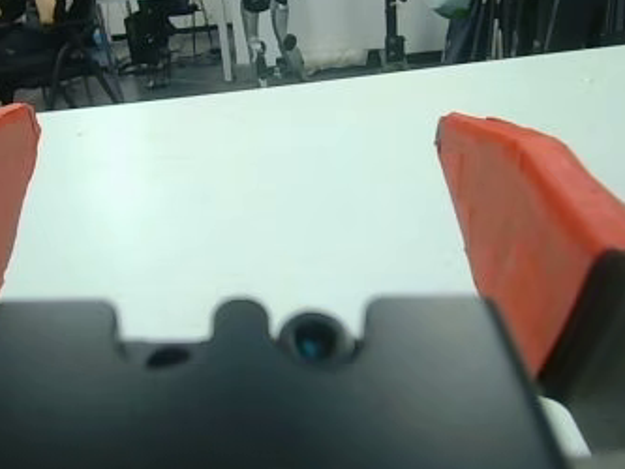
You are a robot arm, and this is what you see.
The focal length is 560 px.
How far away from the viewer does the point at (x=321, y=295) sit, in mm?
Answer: Around 291 mm.
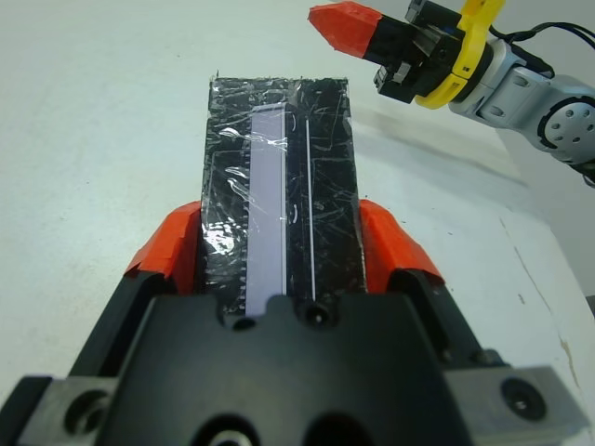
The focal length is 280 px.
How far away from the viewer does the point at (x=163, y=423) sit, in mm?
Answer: Around 41 mm.
